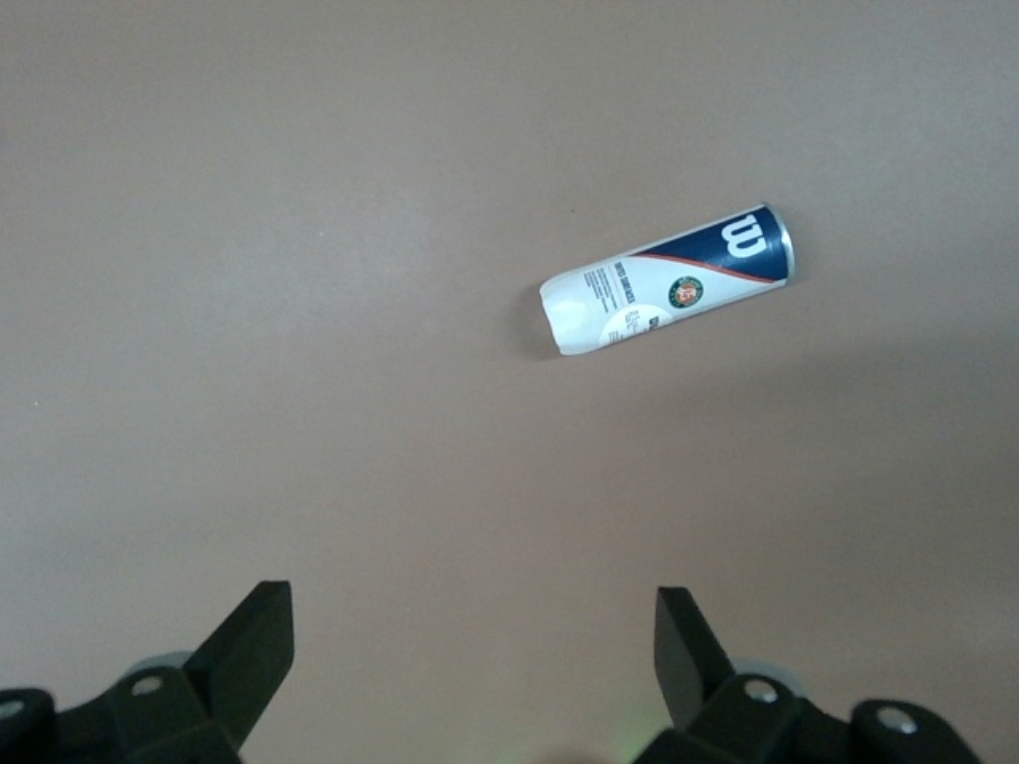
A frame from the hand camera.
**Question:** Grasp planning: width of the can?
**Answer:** 69 millimeters

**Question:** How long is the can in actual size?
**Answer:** 210 millimeters

